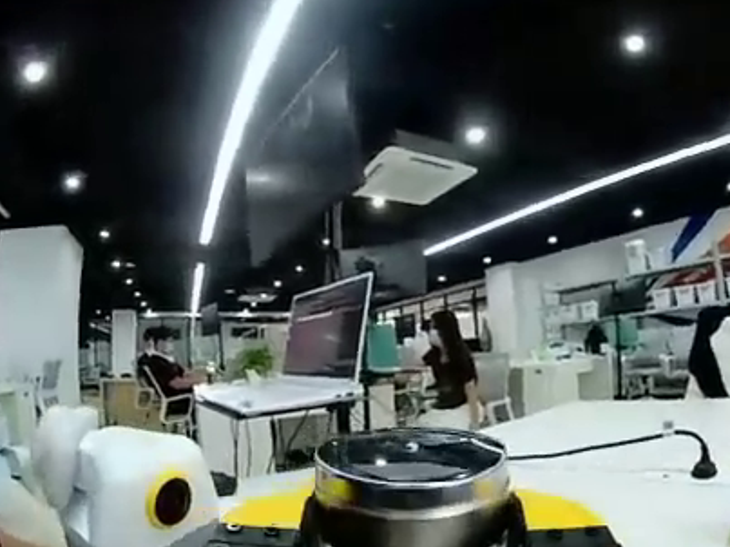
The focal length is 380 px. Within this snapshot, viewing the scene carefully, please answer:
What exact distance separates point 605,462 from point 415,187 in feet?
10.778

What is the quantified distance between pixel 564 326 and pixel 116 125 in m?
5.652

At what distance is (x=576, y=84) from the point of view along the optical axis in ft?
7.685

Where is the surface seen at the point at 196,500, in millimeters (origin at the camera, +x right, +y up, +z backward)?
(-78, -95, -134)

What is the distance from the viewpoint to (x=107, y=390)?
432.8cm

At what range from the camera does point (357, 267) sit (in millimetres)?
2128

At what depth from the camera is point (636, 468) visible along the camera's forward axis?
0.372 meters

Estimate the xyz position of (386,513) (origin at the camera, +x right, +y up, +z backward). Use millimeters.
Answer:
(4, -55, -76)

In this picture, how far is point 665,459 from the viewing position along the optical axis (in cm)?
37.0

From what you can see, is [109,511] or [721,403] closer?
[109,511]

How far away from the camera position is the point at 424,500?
75 millimetres

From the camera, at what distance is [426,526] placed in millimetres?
73

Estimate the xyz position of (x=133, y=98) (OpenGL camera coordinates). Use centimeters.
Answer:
(-176.6, 135.6, -228.1)

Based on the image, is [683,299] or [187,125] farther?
[683,299]

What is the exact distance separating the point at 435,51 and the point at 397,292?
1629 mm

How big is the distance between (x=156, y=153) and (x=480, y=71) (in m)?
2.761

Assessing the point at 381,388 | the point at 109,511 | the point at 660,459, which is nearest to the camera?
the point at 109,511

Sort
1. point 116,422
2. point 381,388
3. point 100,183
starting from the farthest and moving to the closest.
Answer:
point 116,422, point 100,183, point 381,388

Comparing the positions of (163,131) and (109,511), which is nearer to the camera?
(109,511)

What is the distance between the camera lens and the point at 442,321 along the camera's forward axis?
222.4cm

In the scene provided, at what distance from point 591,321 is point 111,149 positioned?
5.842 metres

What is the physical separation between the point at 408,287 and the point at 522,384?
178.3cm

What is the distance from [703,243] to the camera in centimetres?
340.8
